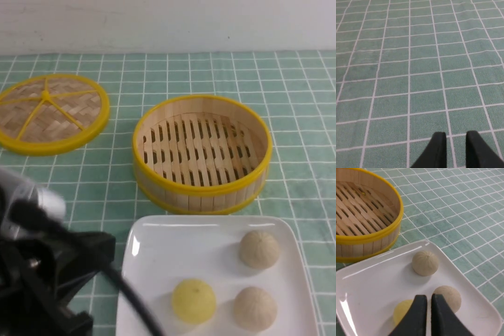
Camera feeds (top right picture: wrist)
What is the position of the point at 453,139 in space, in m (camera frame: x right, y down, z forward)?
(0.037, 0.061, 0.248)

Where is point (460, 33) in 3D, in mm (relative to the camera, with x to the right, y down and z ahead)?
(73, -94, 417)

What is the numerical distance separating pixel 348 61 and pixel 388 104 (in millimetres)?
128

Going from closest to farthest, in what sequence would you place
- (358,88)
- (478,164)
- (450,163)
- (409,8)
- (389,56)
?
(478,164) < (450,163) < (358,88) < (389,56) < (409,8)

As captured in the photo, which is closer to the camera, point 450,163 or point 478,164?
point 478,164

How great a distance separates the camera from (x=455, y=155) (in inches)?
9.17

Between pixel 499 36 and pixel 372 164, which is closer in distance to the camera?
pixel 372 164

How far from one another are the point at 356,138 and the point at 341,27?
0.290m

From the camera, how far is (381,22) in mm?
483

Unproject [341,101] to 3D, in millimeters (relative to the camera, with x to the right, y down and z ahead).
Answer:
(-104, 23, 320)

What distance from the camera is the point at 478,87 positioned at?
0.304 metres

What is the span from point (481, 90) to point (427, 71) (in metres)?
0.088

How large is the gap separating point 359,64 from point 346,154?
0.537 ft

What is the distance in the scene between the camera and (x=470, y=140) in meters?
0.100

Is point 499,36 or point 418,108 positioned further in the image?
point 499,36

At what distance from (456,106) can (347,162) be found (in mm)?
137

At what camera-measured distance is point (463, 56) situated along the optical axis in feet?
1.186

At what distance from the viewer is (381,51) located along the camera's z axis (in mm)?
402

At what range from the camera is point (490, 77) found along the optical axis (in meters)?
0.314

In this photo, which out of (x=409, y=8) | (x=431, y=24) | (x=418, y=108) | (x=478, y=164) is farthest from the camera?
(x=409, y=8)

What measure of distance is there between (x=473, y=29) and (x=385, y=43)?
0.533 ft

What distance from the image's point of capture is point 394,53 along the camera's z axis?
0.394 m

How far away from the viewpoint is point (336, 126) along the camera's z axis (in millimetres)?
287
